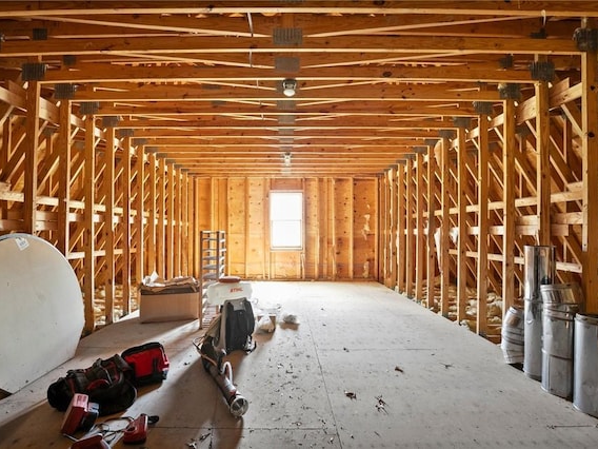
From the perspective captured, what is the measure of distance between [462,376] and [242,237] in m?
6.59

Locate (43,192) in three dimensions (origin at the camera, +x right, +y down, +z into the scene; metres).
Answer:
(-4.06, -0.51, 5.47)

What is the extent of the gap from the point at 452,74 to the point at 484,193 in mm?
1497

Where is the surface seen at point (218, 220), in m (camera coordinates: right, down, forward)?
(-2.03, -0.09, 8.82)

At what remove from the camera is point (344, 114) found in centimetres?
430

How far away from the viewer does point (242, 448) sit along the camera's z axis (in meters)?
1.90

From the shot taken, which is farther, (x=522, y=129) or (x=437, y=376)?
(x=522, y=129)

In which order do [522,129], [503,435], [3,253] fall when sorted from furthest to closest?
[522,129], [3,253], [503,435]

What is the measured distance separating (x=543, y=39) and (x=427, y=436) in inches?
122

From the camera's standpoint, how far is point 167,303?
448 centimetres

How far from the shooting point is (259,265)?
8.86 m

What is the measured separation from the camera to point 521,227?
3.66 metres

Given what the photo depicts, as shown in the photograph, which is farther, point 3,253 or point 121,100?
point 121,100

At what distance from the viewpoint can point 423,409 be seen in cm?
236

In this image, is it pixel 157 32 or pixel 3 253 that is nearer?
pixel 3 253

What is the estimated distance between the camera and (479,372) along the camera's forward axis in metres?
3.02

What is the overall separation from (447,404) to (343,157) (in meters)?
4.74

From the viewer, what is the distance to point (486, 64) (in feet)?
11.5

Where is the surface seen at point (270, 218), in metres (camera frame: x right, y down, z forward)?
(-0.74, -0.15, 8.88)

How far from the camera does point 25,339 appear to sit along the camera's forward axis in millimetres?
2599

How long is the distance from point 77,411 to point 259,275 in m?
6.82

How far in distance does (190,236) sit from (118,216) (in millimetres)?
3430

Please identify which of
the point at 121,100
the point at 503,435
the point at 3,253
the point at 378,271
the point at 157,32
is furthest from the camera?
the point at 378,271
